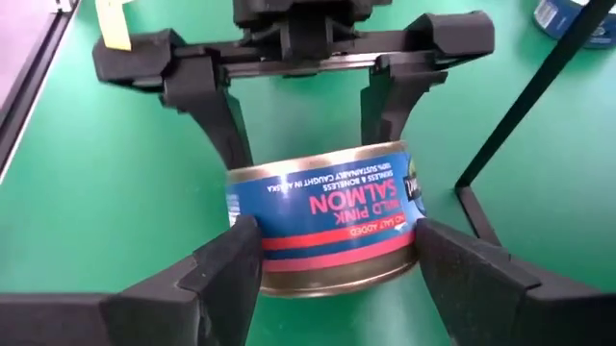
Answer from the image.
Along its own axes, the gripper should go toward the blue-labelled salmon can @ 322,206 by 7 millimeters left and 14 millimeters up.
